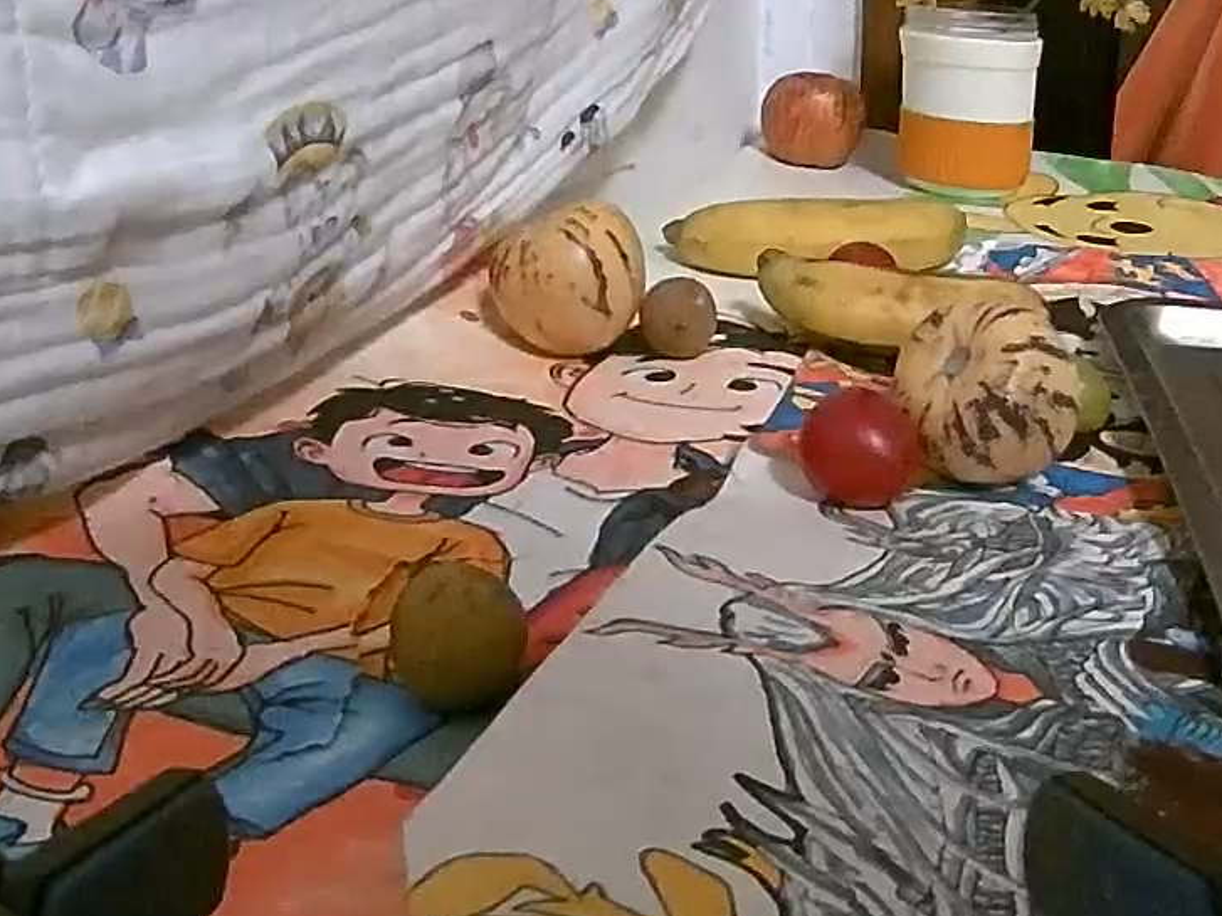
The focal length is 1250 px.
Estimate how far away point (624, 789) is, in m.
0.191
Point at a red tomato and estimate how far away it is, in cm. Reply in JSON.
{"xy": [861, 447], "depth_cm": 31.8}
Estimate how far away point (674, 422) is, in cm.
38.1
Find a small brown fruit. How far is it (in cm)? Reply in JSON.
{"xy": [459, 631], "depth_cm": 23.5}
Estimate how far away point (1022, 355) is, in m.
0.315
